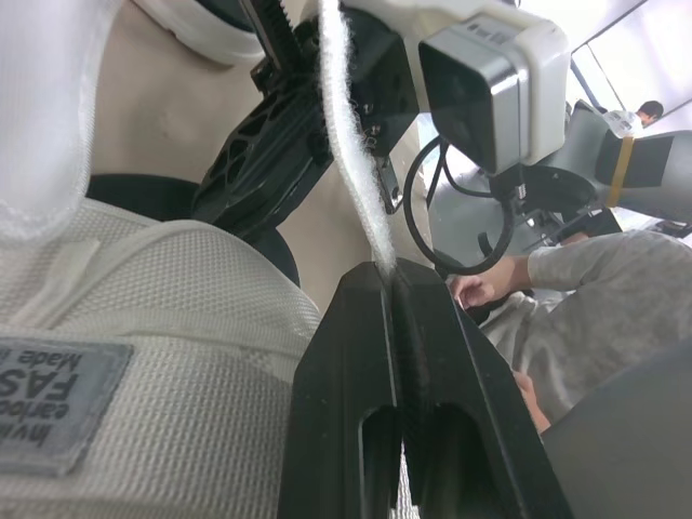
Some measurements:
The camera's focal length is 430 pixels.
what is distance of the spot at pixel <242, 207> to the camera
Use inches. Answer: About 5.5 inches.
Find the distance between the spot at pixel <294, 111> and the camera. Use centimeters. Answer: Roughly 14.9 centimeters from the viewpoint.
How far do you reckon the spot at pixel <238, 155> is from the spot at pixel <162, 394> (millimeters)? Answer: ~98 millimeters
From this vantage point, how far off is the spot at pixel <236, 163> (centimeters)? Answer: The depth is 14.4 centimeters.
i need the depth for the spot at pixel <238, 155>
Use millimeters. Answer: Roughly 146 millimeters from the viewpoint.
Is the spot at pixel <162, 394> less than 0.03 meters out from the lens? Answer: no
